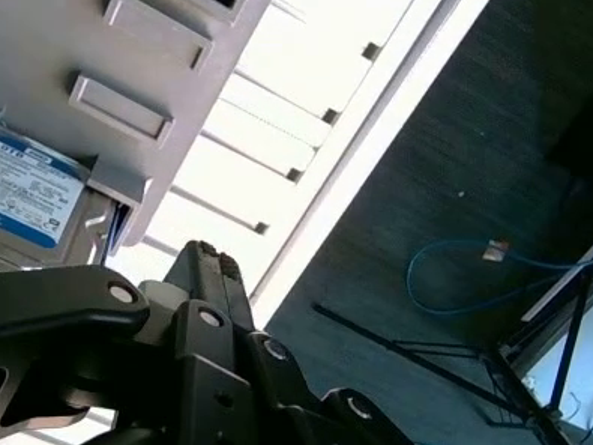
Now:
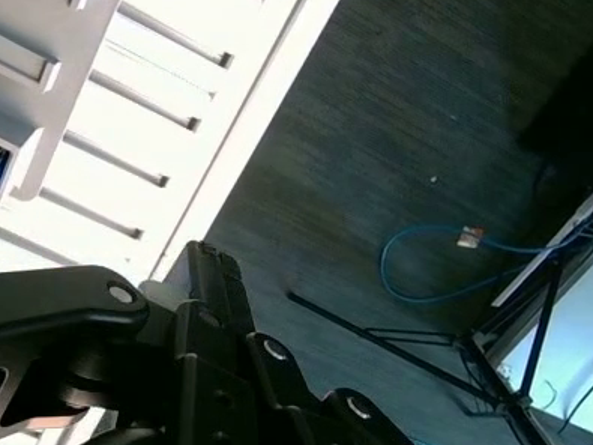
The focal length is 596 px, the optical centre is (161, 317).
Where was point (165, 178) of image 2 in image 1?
[264, 225]
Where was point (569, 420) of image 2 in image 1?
[592, 430]
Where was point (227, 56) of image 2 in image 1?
[333, 113]
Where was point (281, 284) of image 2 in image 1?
[307, 296]
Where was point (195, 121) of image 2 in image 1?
[297, 173]
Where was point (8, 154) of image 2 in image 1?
[127, 208]
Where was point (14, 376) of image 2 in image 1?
on the gripper
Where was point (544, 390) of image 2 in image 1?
[568, 401]
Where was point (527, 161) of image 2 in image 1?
[554, 176]
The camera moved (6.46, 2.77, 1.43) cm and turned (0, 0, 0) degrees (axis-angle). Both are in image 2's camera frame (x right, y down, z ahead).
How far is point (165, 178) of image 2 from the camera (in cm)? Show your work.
Same point in image 1: (264, 225)
Lens distortion: small
Corrected for the turn = (264, 225) rotated by (0, 0, 0) degrees = (264, 225)
Disparity in x = 264 - 165 = 99 px
Pixels from centre = 264 - 161 = 103 px
Depth = (focal length * move right - pixels from centre * move ahead) / disparity = (596 * 6.46 - 103 * 1.43) / 99 = (3850.16 - 147.29) / 99 = 3702.87 / 99 = 37.4 cm
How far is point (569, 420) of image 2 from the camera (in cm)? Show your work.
Same point in image 1: (592, 430)
Lens distortion: too large to triangulate
Depth ~ 136.4 cm
